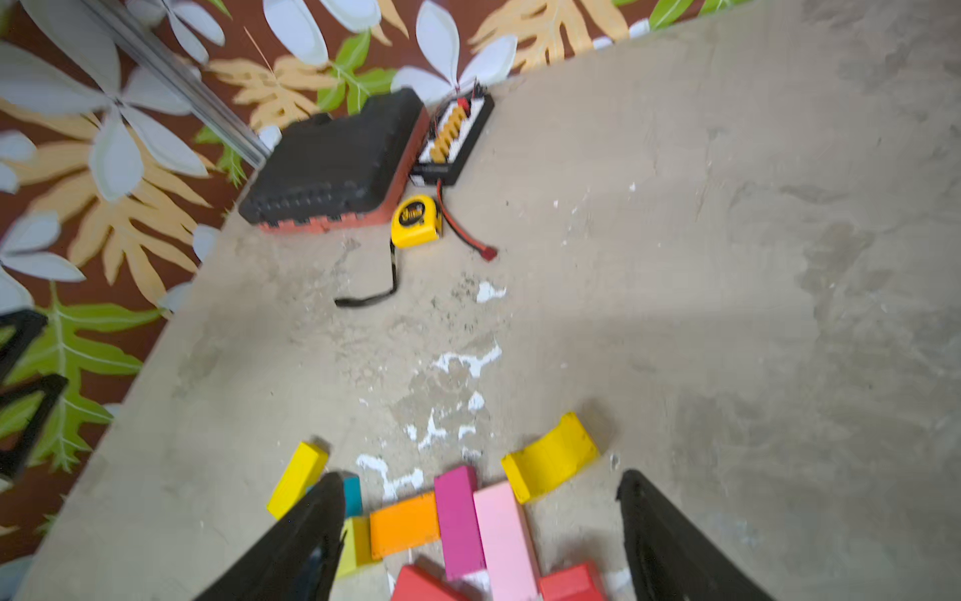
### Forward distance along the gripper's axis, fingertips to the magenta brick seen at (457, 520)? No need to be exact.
8cm

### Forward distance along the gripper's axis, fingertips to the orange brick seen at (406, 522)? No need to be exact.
9cm

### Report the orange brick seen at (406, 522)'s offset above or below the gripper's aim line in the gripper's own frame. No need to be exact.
16cm down

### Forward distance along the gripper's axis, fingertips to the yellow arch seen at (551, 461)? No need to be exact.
10cm

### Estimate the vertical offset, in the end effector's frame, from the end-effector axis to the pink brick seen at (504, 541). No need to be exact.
14cm down

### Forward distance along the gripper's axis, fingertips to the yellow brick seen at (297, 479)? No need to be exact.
14cm

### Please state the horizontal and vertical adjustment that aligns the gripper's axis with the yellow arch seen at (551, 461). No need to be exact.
5cm right, then 11cm down

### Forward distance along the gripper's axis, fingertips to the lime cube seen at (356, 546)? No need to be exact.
8cm

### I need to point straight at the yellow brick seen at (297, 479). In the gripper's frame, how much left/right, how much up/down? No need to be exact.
16cm left, then 18cm down

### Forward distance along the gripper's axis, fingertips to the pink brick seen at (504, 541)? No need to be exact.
7cm

